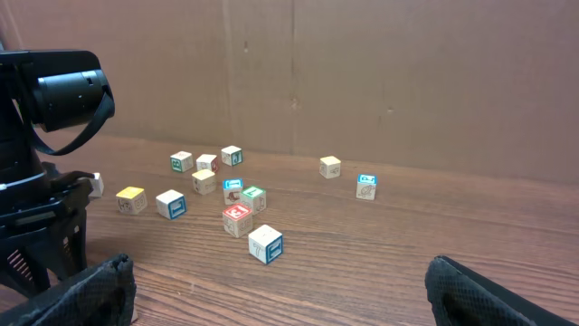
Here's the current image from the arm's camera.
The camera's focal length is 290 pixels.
Which of these two is farther away from the gripper's fingertips: the red-faced cube at [238, 215] or the white-and-blue cube at [172, 204]? Answer: white-and-blue cube
State whether the cream cube at [266, 239] appears to the left or right of the gripper in the photo. Answer: left
